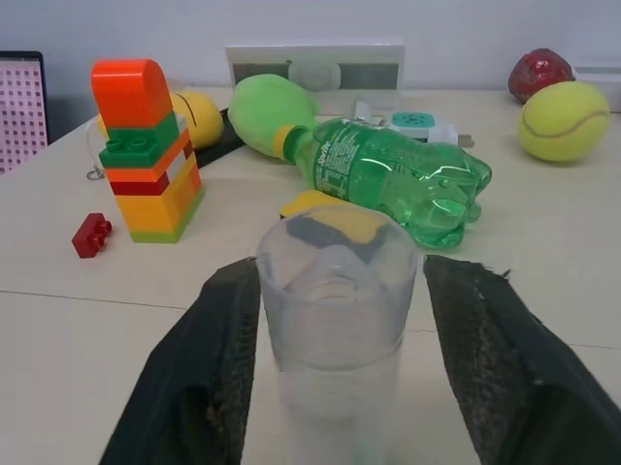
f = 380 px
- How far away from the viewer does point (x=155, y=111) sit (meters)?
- It's 0.236 m away.
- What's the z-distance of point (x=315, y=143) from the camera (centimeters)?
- Point (x=315, y=143) sits about 27.0 cm away.
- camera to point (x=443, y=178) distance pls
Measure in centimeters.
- 22.8 cm or so.
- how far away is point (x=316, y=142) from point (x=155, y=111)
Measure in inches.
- Around 4.2 in.
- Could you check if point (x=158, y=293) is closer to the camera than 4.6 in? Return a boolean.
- false
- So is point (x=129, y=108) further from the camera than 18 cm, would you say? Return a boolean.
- true
